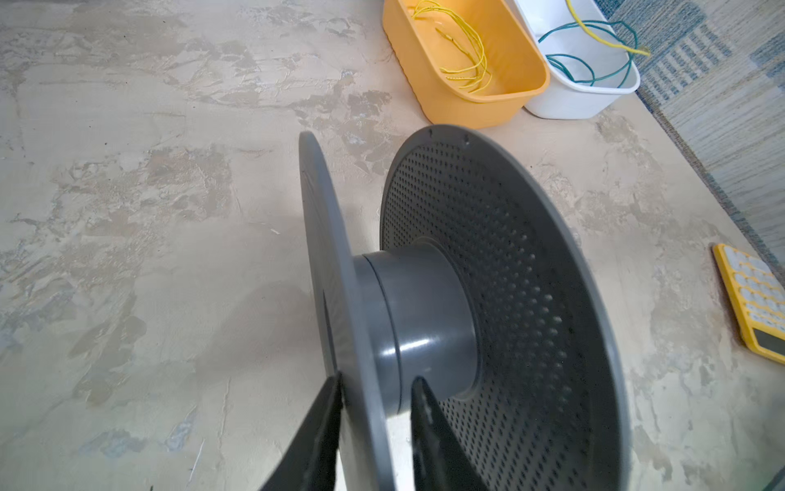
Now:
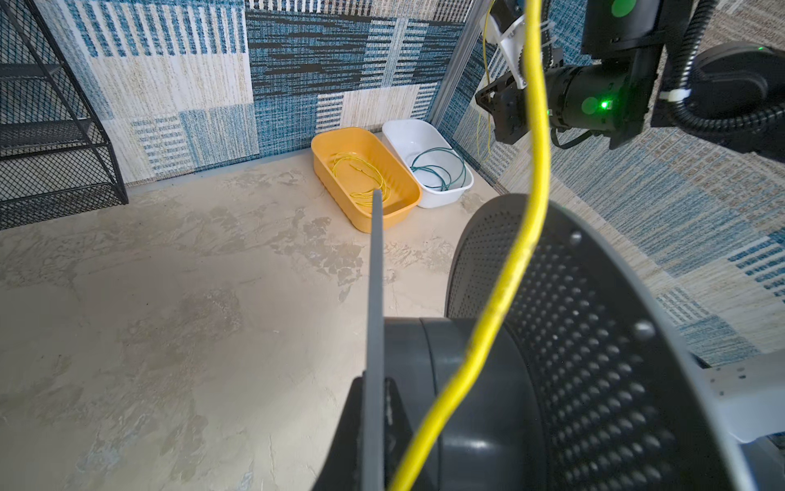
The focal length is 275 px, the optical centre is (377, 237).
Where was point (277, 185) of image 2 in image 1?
[324, 32]
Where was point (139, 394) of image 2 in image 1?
[62, 262]
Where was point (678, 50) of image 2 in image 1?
moved
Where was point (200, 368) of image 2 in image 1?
[153, 252]
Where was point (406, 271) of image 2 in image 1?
hidden
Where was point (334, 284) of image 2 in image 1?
[376, 188]
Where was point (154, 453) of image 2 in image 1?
[60, 351]
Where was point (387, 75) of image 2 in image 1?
out of view
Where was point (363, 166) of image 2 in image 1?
[455, 35]
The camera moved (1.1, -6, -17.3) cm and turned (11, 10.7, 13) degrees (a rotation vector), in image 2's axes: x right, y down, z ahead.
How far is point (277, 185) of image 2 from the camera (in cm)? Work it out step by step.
In image 1: (324, 32)
Lens distortion: small, but non-square pixels can throw off triangulation
Estimated depth ~ 57.1 cm
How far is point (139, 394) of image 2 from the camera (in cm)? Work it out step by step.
In image 1: (62, 262)
Lens distortion: small, but non-square pixels can throw off triangulation
Estimated depth ~ 33.2 cm
